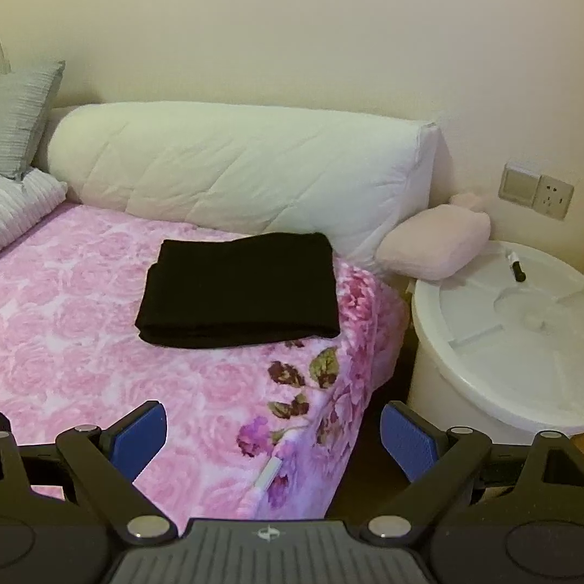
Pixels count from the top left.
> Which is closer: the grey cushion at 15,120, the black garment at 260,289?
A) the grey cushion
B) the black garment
B
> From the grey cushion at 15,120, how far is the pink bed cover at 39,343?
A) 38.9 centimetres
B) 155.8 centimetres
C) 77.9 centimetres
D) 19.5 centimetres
C
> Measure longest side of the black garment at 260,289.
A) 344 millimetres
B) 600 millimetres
A
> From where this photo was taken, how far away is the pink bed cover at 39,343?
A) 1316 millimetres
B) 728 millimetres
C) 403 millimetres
B
